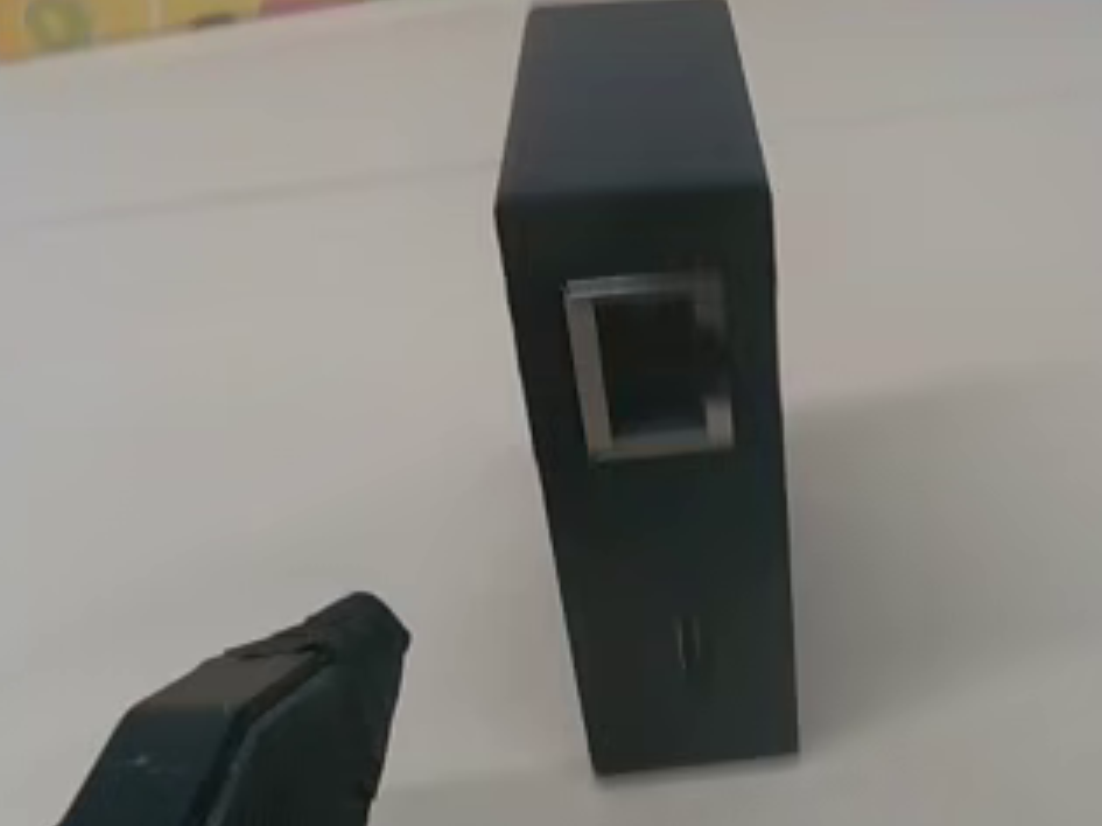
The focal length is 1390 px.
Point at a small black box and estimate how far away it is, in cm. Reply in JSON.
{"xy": [634, 187], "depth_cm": 9.3}
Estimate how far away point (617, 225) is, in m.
0.094
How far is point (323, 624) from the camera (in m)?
0.107
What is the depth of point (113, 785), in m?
0.071
